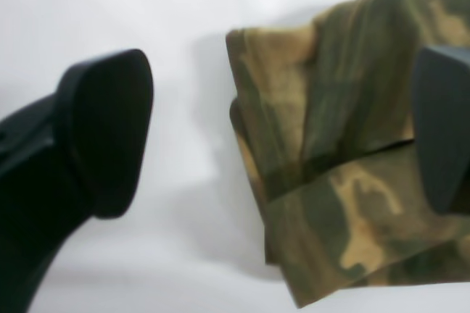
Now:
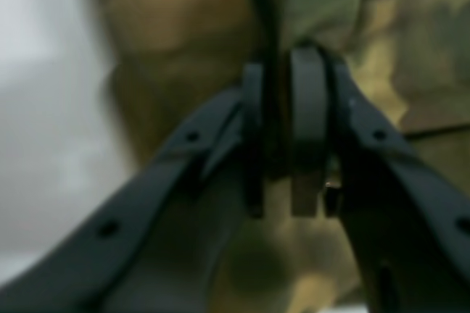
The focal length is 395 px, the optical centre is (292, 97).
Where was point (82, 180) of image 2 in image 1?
[200, 173]
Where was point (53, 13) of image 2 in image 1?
[191, 60]
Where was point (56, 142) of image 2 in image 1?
[186, 146]
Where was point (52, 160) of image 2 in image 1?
[182, 158]
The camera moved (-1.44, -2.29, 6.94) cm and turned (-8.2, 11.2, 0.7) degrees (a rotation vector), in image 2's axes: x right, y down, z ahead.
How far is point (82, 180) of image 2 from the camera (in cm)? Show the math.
Same point in image 1: (200, 173)
Lens distortion: small
Corrected for the turn = (200, 173) rotated by (8.2, -11.2, -0.7) degrees = (117, 120)
Parallax in y = 120 - 180 = -60 px
Pixels from centre = 120 - 97 = 23 px
Depth = (focal length · move down - pixels from centre · move ahead) / parallax = (395 · (-2.29) - 23 · 6.94) / (-60) = (-904.55 - 159.62) / (-60) = -1064.17 / (-60) = 17.7 cm
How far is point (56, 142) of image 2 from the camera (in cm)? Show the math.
Same point in image 1: (186, 146)
Lens distortion: small
Corrected for the turn = (186, 146) rotated by (8.2, -11.2, -0.7) degrees = (99, 92)
Parallax in y = 92 - 142 = -50 px
Pixels from centre = 92 - 97 = -5 px
Depth = (focal length · move down - pixels from centre · move ahead) / parallax = (395 · (-2.29) - (-5) · 6.94) / (-50) = (-904.55 - (-34.7)) / (-50) = -869.85 / (-50) = 17.4 cm
